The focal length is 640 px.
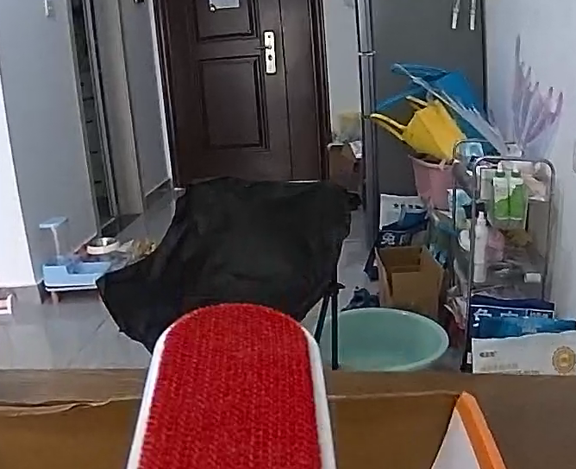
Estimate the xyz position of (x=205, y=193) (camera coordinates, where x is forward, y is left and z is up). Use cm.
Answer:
(170.8, 21.6, 11.3)

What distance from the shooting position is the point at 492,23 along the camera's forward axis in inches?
99.07

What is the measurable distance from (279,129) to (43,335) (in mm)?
2659

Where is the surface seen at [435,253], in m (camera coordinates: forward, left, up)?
(2.359, -0.545, -0.057)

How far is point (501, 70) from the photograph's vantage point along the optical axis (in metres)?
2.440

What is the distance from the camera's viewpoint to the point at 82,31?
11.406 feet

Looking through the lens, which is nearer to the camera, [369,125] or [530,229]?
[530,229]

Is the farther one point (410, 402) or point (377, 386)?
point (377, 386)

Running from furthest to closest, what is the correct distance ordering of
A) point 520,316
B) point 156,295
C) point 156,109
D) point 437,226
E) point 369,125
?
1. point 156,109
2. point 369,125
3. point 437,226
4. point 520,316
5. point 156,295

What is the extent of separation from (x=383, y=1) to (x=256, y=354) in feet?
9.207

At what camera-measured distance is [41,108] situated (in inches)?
112.35

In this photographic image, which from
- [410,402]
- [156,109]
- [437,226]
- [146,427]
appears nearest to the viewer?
[146,427]

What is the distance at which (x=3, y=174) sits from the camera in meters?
2.571

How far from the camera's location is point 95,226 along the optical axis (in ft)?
11.358

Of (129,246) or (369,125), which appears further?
(129,246)

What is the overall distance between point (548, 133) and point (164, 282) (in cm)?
124.1

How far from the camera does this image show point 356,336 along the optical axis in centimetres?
190.4

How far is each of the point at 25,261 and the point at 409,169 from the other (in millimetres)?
1740

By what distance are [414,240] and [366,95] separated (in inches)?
28.98

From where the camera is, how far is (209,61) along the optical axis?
4.556 m

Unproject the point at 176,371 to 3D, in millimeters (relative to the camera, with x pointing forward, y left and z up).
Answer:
(171, 30, -37)

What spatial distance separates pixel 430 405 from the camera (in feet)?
1.001

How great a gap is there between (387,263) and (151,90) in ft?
8.998
